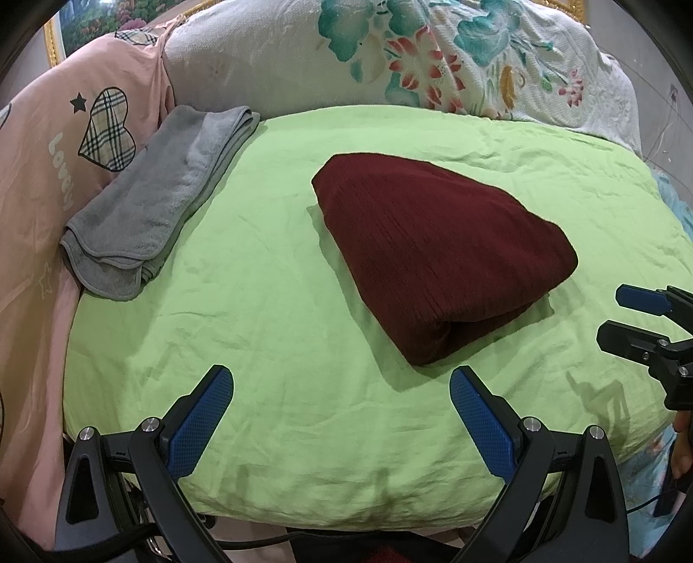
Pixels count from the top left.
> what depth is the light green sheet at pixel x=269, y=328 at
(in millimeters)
In camera coordinates, the light green sheet at pixel x=269, y=328 has a depth of 263mm.
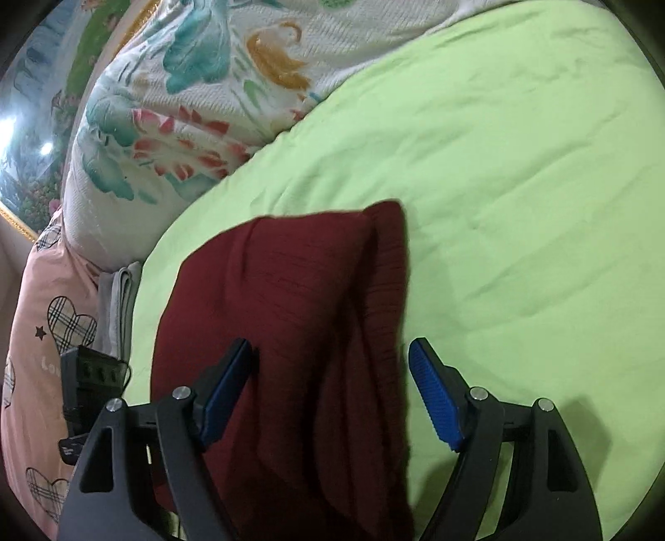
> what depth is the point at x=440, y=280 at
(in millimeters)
In camera coordinates, the point at x=440, y=280 has a depth of 131mm.
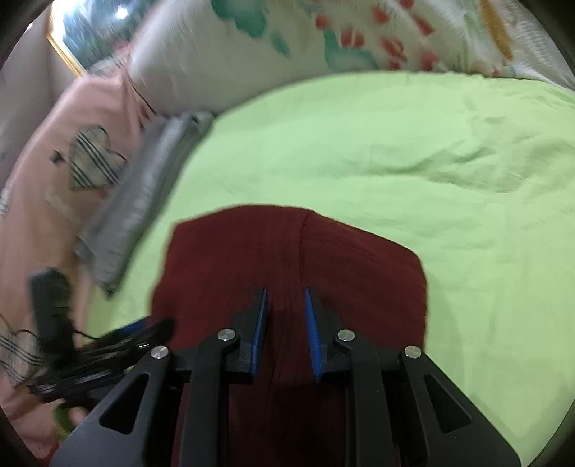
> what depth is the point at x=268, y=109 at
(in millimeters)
In camera coordinates, the point at x=268, y=109 has a depth of 351mm.
